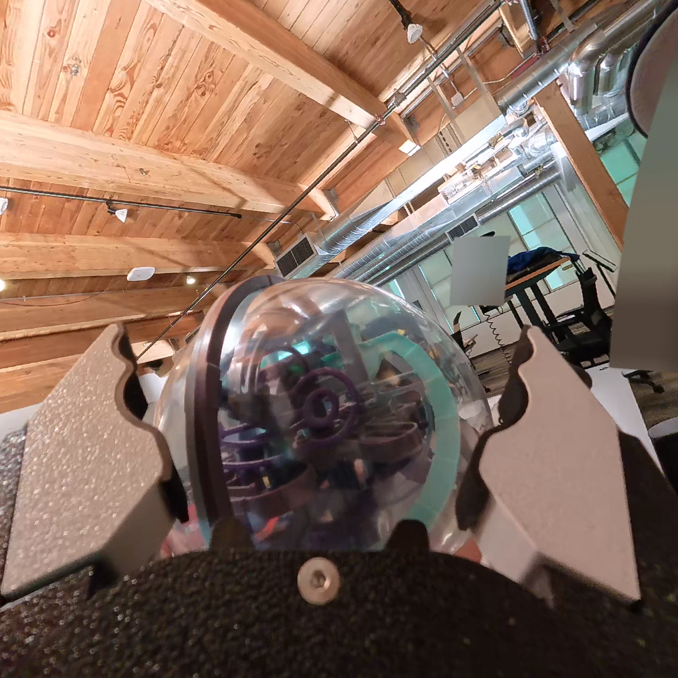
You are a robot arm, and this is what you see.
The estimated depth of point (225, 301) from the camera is 5 inches.
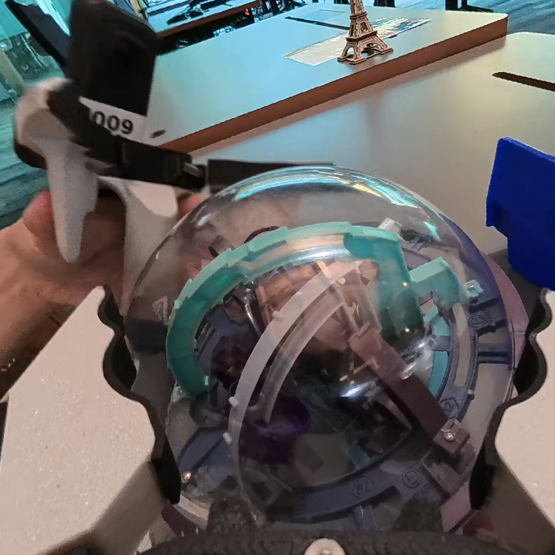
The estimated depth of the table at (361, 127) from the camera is 22 inches.
